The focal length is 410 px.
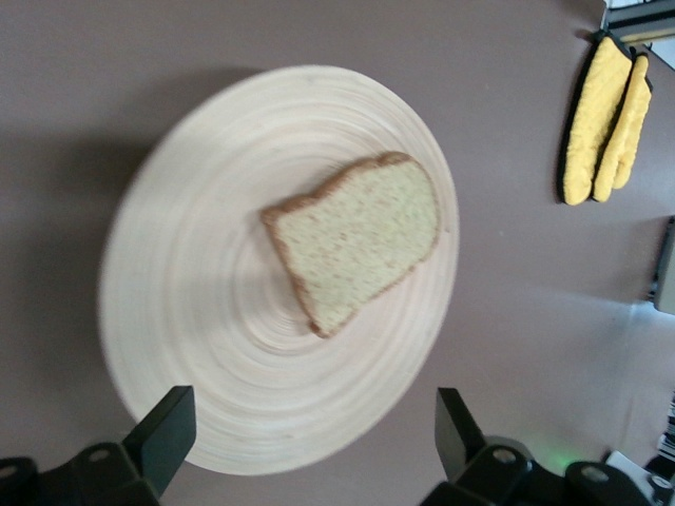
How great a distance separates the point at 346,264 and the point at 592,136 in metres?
0.487

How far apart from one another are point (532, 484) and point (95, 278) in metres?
0.249

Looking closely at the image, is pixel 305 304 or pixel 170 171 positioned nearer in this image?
pixel 170 171

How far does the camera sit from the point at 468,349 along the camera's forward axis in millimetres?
532

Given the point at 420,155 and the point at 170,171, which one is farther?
the point at 420,155

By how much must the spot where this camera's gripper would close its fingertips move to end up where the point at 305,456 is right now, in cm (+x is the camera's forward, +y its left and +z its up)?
(17.1, 1.9, -10.2)

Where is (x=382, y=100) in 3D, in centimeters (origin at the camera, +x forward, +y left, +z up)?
(30.0, -3.0, 11.5)

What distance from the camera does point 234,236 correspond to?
11.04 inches

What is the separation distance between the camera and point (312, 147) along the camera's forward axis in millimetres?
294

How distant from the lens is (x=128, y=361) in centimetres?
23.1

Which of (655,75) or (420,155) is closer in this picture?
(420,155)

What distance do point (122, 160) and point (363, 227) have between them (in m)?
0.171

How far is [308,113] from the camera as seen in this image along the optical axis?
0.904ft

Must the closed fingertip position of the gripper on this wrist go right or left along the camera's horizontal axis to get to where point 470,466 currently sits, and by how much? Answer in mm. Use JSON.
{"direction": "right", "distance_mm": 43}

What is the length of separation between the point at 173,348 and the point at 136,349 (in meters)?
0.027

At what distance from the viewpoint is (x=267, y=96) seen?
0.248 metres

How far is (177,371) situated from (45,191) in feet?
0.428

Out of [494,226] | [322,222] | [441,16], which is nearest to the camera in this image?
[322,222]

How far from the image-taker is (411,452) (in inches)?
19.67

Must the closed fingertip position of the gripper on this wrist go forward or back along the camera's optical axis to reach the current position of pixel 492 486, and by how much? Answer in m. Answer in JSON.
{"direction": "back", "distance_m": 0.071}

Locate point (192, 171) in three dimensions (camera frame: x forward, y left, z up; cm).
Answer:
(23.4, 8.5, 4.9)

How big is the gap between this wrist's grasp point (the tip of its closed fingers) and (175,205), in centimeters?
14.1

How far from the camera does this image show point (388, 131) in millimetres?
320

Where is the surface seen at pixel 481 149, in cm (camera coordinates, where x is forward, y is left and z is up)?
(46.0, -15.9, 12.2)

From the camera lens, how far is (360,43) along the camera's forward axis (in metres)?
0.330

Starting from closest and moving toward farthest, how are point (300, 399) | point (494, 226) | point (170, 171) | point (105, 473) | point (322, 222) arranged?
1. point (105, 473)
2. point (170, 171)
3. point (322, 222)
4. point (300, 399)
5. point (494, 226)

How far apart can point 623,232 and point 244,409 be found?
83.4cm
